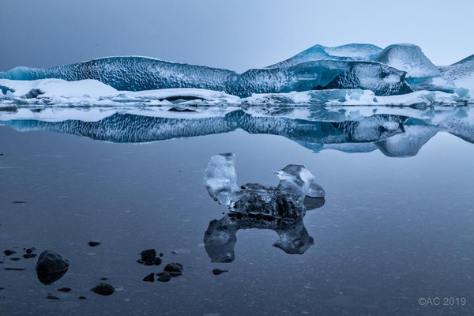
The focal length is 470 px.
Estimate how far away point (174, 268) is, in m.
1.685
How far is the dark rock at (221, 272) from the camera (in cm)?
168.1
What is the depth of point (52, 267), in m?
1.670
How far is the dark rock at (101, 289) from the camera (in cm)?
151.3
